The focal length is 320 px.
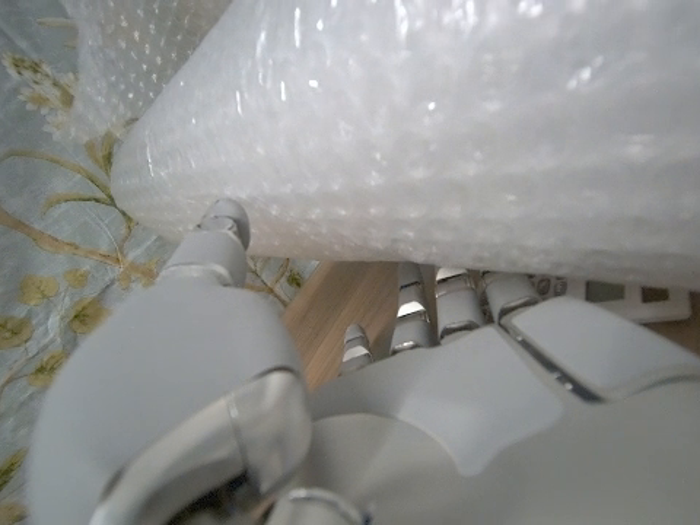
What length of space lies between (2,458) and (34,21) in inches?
15.37

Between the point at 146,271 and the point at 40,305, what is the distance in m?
0.09

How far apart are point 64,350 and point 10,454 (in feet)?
0.27

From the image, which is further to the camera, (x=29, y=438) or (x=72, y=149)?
(x=72, y=149)

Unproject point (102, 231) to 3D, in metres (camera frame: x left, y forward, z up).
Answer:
(0.255, 0.346, 0.029)

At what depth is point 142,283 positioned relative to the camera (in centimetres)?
35.9

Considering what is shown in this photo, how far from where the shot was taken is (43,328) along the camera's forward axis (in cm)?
30.4

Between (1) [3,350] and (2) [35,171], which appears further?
(2) [35,171]

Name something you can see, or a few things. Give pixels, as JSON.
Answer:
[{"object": "roll", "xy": [514, 133]}]

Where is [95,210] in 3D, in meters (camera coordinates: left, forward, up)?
(0.262, 0.347, 0.049)

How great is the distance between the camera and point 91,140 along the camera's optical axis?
359 millimetres

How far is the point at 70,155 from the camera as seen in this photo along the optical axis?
34.5cm

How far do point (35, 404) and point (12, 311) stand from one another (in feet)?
0.26

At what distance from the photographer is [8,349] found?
28.8 centimetres

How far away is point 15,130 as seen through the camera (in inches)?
12.71

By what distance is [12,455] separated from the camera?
0.918ft

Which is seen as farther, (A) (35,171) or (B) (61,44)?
(B) (61,44)

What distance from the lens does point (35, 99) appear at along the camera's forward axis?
339mm
